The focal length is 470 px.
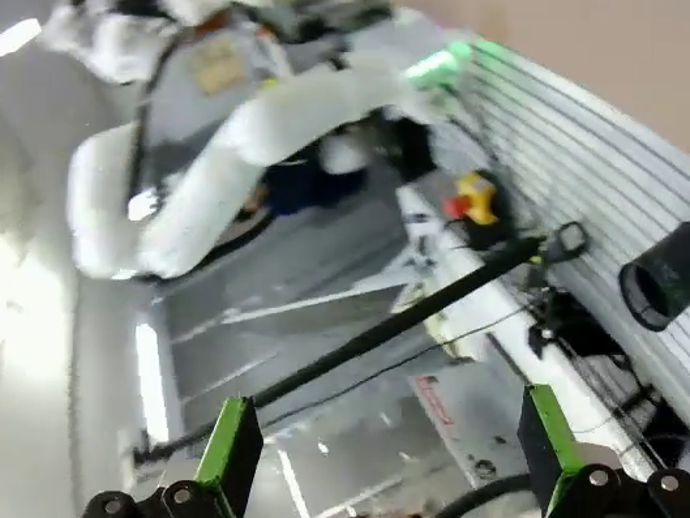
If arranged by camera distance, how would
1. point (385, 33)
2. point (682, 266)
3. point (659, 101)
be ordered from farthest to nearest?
point (385, 33)
point (682, 266)
point (659, 101)

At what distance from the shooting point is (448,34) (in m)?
0.714

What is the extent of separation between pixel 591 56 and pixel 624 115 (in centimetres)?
22.0

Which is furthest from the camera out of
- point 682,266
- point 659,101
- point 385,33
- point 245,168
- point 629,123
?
point 385,33

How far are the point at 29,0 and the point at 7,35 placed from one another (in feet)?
3.506

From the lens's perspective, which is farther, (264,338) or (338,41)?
(264,338)

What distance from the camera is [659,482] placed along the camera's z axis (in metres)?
0.080

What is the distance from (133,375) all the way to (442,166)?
8.856ft

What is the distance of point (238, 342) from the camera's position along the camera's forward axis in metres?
3.745

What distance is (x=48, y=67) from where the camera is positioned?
3601mm

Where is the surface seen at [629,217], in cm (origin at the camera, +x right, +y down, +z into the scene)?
(35.9, -5.7, 52.7)

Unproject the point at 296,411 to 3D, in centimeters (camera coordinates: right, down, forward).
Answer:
(-33.8, 105.1, 316.2)

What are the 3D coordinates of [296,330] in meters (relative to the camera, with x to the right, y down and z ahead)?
(-0.383, 0.564, 3.715)

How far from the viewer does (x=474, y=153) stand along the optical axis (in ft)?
2.890

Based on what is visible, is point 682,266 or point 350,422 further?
point 350,422

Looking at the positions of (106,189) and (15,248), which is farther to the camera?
(15,248)

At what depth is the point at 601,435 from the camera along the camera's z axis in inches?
25.17

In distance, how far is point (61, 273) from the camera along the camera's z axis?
2.691m

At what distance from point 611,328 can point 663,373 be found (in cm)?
12.5

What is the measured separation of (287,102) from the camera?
0.714m

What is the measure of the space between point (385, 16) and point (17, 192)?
2440 millimetres

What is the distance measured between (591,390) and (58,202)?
3.463 meters

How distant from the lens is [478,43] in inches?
26.31
